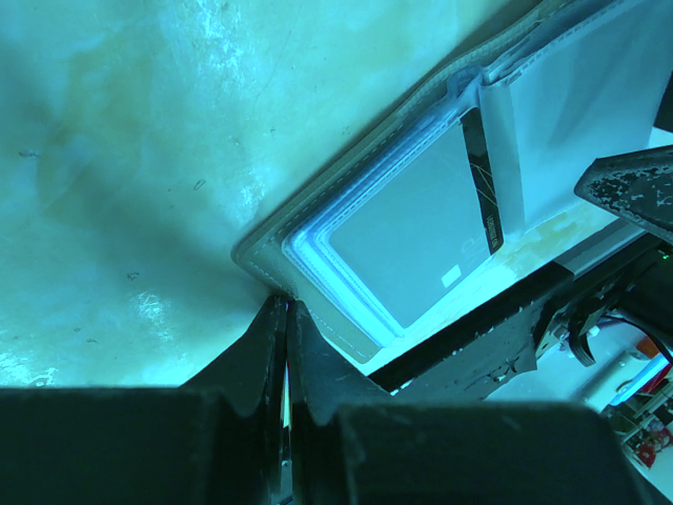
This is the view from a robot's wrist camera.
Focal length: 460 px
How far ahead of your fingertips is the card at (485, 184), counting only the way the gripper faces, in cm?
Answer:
3.0 centimetres
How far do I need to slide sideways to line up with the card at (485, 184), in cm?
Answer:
Right: 6.5 centimetres
